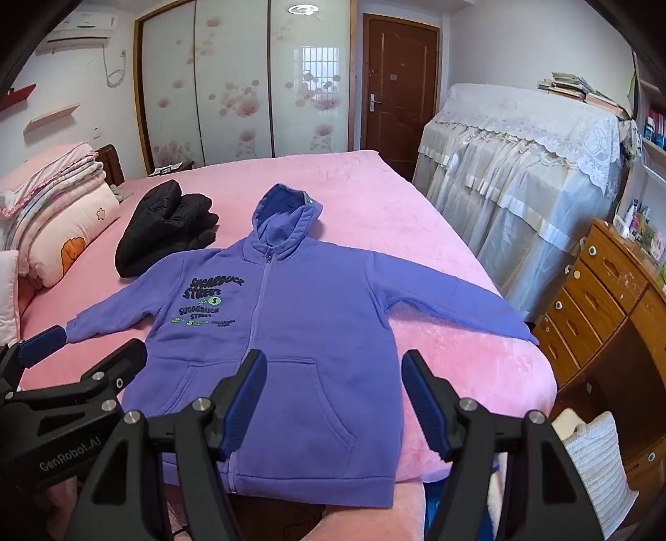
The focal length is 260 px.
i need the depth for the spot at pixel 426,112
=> 245.6 cm
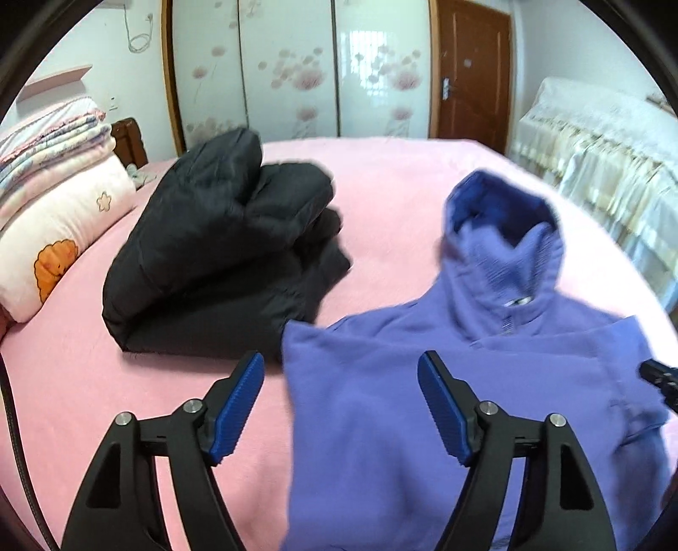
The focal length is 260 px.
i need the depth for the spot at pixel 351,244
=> 41.4 cm
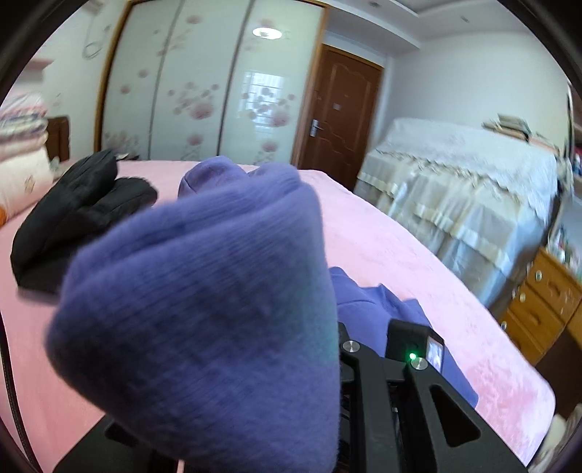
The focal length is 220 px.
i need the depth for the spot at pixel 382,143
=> 176.5 cm
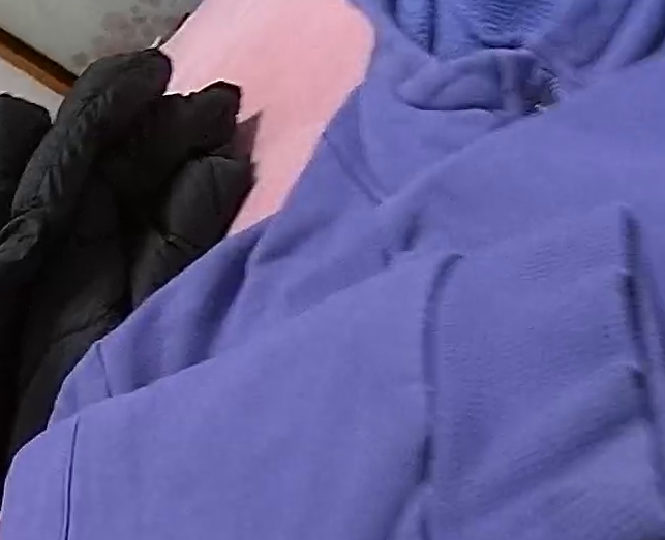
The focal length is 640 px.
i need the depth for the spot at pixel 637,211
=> 14.5 cm
